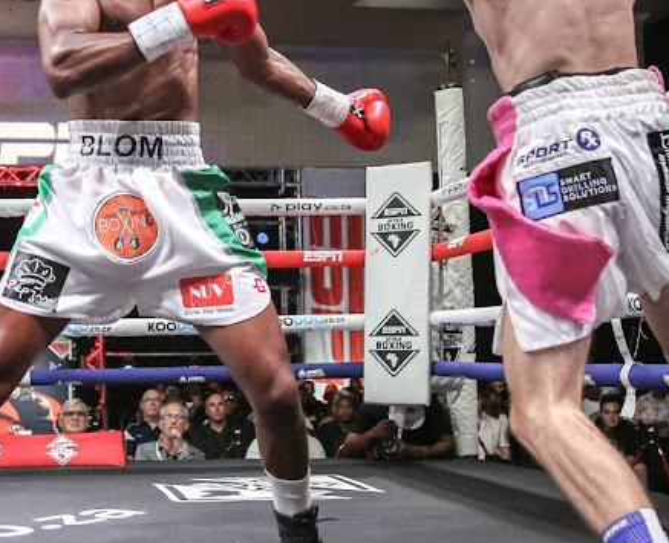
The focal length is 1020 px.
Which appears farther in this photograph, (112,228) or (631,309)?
(631,309)

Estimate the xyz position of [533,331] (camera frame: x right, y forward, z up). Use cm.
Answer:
(29, 150, -9)

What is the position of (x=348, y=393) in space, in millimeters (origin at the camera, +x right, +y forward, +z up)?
(74, 5640, -678)

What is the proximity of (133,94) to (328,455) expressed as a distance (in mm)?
3464

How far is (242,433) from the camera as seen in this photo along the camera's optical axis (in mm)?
4821

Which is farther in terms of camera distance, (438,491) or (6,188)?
(6,188)

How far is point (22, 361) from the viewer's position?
5.80 ft

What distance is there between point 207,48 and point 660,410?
5437mm

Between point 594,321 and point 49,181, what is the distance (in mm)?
1001

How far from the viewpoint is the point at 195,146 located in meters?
1.95

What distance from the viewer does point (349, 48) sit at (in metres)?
9.64

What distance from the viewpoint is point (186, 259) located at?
71.5 inches

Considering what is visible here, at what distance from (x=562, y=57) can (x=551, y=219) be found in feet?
0.92

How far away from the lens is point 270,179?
8.93 meters

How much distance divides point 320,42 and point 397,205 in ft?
19.7

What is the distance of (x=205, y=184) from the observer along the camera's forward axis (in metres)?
1.90

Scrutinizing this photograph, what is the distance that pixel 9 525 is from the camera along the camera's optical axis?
2.44 metres

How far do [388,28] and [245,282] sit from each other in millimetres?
7625

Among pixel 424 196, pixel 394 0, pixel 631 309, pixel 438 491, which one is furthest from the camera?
pixel 394 0

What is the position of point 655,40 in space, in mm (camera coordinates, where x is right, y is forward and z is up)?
(2748, 8867, 1981)

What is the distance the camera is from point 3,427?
4315 millimetres

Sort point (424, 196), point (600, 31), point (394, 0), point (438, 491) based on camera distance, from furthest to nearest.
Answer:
point (394, 0) > point (424, 196) > point (438, 491) > point (600, 31)

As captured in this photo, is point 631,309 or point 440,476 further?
point 440,476
